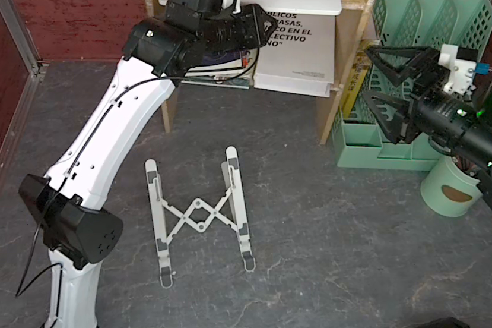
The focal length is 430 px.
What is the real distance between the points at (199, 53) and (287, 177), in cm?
53.9
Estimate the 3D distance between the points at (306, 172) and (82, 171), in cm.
64.4
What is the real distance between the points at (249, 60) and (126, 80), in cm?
45.1
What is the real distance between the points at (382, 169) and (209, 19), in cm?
63.2
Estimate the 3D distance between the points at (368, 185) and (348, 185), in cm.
4.8
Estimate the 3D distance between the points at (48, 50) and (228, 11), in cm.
80.8
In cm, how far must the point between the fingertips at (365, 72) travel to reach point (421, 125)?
11.2
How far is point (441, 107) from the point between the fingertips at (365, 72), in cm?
12.2
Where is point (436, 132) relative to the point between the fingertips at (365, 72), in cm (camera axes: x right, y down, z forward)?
5.6, 7.9, -9.1
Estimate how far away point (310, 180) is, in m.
1.004
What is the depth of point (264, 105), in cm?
114.1
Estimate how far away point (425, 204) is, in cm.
96.4
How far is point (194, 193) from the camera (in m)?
0.981
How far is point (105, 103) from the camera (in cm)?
51.0
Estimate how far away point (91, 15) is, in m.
1.141
